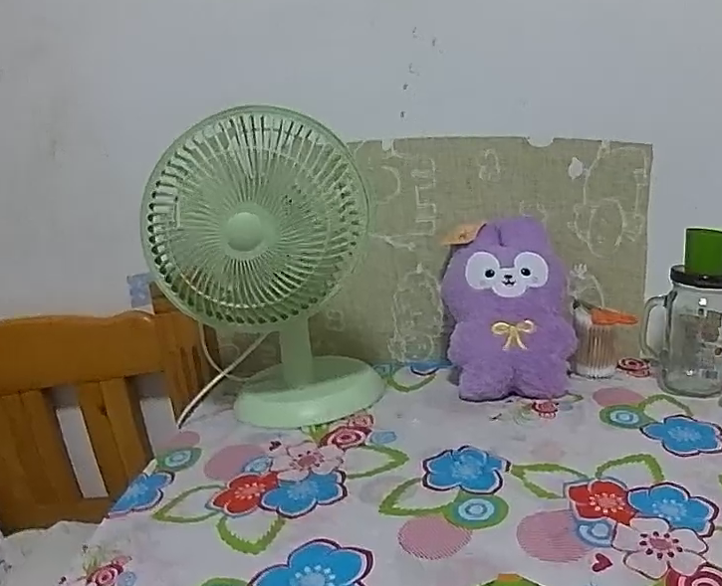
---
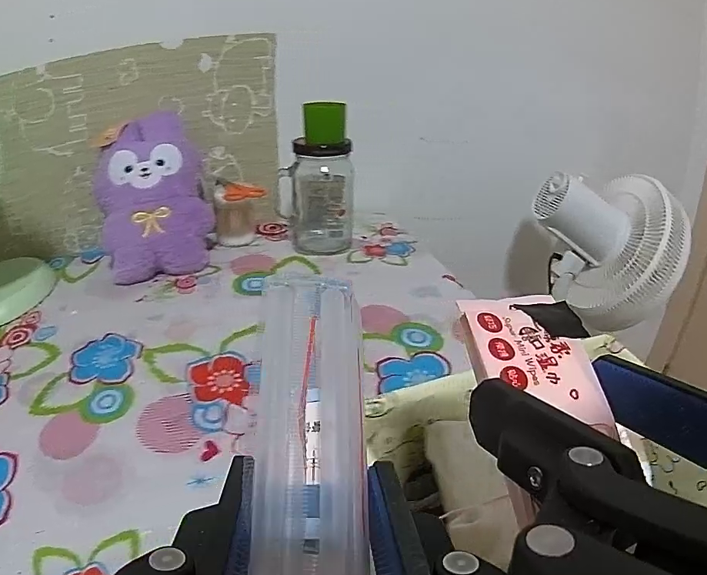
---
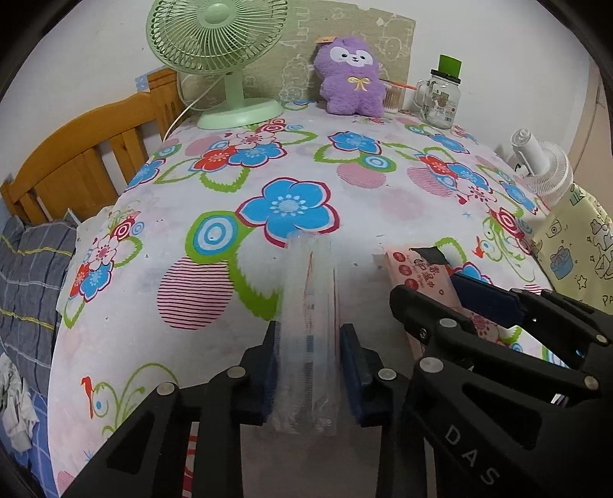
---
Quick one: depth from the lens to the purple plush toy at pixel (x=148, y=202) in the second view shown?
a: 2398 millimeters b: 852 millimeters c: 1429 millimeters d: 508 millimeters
d
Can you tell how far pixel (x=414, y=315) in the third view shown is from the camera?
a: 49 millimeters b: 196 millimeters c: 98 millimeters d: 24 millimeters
c
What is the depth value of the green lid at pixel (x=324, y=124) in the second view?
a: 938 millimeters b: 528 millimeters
b
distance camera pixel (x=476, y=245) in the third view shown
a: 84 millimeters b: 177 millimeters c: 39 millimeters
b
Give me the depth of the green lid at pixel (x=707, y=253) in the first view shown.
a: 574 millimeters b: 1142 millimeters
a
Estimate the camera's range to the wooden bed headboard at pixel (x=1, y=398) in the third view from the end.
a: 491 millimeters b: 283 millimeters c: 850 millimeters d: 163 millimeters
c
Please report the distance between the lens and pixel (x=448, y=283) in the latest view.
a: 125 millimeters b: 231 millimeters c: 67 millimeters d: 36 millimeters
a
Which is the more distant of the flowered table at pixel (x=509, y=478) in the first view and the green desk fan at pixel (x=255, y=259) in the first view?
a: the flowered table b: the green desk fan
b
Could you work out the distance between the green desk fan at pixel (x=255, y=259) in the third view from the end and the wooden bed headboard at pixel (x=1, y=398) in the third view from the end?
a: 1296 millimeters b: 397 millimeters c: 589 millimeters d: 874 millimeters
c
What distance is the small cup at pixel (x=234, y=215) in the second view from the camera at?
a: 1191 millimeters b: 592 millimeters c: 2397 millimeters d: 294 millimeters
b
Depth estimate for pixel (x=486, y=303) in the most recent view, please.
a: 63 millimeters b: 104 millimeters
b
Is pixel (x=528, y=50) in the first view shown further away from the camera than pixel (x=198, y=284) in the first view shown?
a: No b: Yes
b
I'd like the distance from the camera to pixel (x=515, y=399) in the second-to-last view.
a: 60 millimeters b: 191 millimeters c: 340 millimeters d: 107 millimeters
d
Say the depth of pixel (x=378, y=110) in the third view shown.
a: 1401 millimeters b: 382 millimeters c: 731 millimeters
b
